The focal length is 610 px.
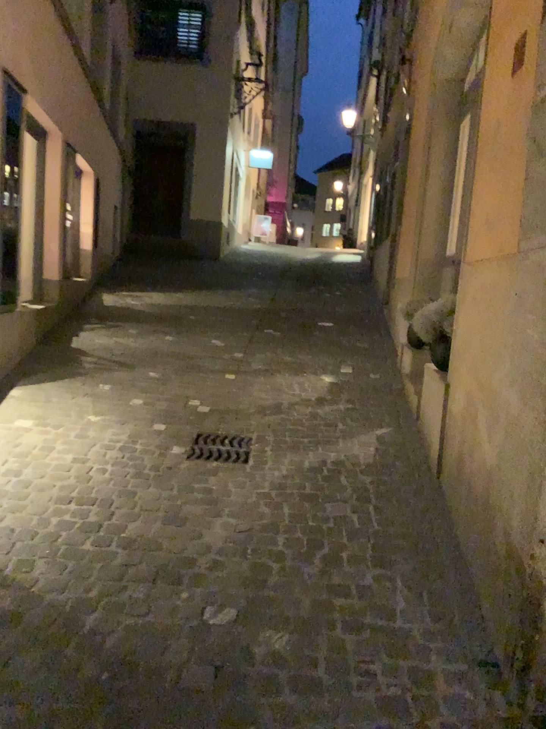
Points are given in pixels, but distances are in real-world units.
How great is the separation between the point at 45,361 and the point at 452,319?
10.7 feet

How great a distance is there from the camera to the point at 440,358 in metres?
3.52

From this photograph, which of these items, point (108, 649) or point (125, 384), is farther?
point (125, 384)

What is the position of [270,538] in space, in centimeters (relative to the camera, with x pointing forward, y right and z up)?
(268, -1, -80)

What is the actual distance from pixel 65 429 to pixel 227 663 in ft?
7.10

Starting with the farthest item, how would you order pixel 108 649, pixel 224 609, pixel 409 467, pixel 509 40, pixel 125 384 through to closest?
pixel 125 384, pixel 409 467, pixel 509 40, pixel 224 609, pixel 108 649

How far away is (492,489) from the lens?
7.34 feet

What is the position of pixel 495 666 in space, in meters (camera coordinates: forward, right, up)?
(1.95, 0.72, -1.00)

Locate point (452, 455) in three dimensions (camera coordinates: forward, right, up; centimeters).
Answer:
(312, 93, -51)

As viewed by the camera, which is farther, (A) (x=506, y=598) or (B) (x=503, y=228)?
(B) (x=503, y=228)

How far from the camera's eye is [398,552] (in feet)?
8.61

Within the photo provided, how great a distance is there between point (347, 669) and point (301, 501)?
45.0 inches

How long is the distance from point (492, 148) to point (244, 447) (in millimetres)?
2132

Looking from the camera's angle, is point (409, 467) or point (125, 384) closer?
point (409, 467)

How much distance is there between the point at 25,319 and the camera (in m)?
4.93

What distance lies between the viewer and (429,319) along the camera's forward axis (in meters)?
3.92

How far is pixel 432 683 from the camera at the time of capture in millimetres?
1910

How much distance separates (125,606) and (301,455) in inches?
64.6

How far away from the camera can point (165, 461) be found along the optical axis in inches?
134

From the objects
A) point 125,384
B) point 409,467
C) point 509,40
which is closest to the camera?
point 509,40

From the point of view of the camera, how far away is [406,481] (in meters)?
3.30

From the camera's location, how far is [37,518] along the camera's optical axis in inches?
106

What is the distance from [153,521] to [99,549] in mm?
320
